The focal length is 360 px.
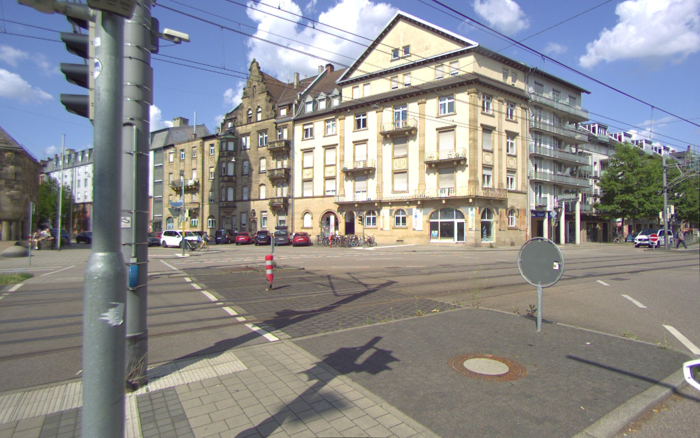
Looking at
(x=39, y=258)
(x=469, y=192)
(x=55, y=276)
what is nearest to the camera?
(x=55, y=276)

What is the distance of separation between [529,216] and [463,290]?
143 feet

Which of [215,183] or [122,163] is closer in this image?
[122,163]

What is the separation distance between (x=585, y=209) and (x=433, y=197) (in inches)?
1205

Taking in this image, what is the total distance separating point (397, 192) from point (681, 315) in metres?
32.7

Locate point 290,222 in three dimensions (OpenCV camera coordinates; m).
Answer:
(-8.08, 0.11, 46.70)

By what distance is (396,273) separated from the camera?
1134 cm

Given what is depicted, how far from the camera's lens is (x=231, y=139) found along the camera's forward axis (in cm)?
5293

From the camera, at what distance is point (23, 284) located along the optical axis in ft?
29.6

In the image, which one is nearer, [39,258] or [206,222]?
[39,258]

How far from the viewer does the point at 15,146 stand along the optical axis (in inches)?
967

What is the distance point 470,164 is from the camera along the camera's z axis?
3450 cm

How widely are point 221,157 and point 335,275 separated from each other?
4703 centimetres

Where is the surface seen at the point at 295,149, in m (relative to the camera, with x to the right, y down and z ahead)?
(-7.43, -8.98, 46.54)

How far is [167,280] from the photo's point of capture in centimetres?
985

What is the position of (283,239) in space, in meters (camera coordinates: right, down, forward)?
(-7.61, 1.88, 39.66)

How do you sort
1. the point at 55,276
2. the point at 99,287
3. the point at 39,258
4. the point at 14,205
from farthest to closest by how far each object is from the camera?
the point at 14,205 > the point at 39,258 > the point at 55,276 > the point at 99,287

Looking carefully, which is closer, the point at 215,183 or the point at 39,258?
the point at 39,258

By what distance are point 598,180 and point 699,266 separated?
4282cm

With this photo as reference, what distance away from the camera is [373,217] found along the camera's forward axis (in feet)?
149

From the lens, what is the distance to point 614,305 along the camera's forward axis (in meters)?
7.09

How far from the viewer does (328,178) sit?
43886 mm

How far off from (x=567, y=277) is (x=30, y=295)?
541 inches
